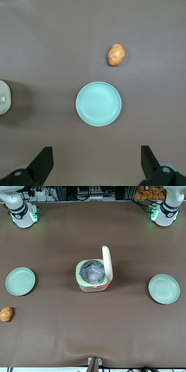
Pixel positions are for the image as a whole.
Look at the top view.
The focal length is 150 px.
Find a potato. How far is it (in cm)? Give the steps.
Pixel: (116, 55)
Endpoints: (116, 43), (116, 66)
Apparent size = 66 - 43 = 23 px
Real size ≈ 9.0 cm
Distance = focal length * real size / apparent size = 150 * 9.0 / 23 = 58.7 cm
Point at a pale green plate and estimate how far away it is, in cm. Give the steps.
Pixel: (98, 103)
Endpoints: (75, 104), (121, 104)
Apparent size = 121 - 75 = 46 px
Real size ≈ 20.0 cm
Distance = focal length * real size / apparent size = 150 * 20.0 / 46 = 65.2 cm
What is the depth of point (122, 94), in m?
0.671
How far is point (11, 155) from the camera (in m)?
0.702
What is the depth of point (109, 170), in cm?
71.6
